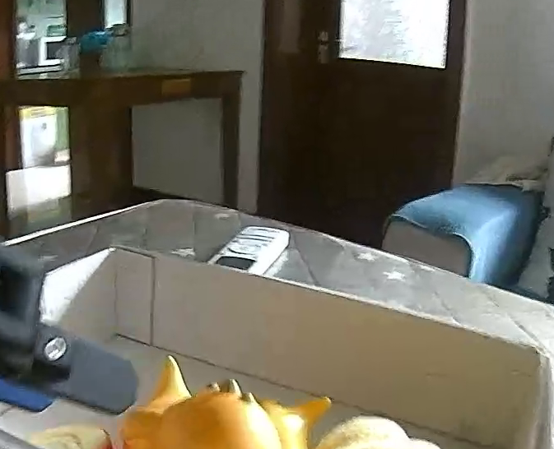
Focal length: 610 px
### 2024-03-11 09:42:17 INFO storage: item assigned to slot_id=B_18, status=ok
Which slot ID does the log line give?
The log line gives the slot ID B_18.

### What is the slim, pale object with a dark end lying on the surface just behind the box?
It looks like a remote control or a cordless phone handset.

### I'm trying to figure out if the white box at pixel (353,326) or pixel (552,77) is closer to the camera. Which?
the white box at pixel (353,326)

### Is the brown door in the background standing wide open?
No, the door is closed.

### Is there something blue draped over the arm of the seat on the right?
Yes, a blue cover is draped over the arm of the seat.

